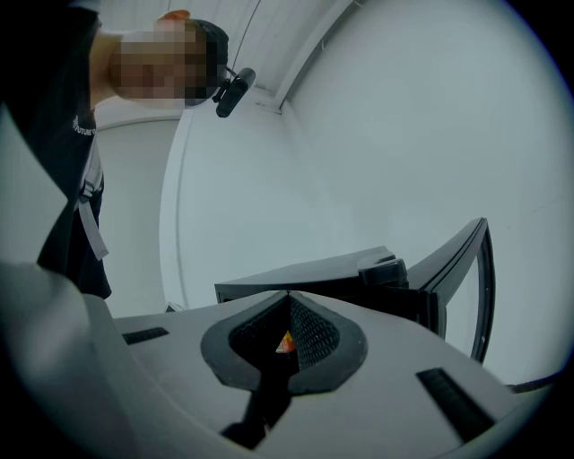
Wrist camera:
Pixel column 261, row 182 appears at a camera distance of 0.946 metres.
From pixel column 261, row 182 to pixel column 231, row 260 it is 0.577 metres.
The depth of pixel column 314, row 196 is 1.048 metres.
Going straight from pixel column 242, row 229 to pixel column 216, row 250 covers 0.190 metres.
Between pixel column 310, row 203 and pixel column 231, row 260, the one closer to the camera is pixel column 231, row 260.
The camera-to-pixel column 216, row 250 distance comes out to 0.682 metres.
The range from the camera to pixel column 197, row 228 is 0.671 metres.
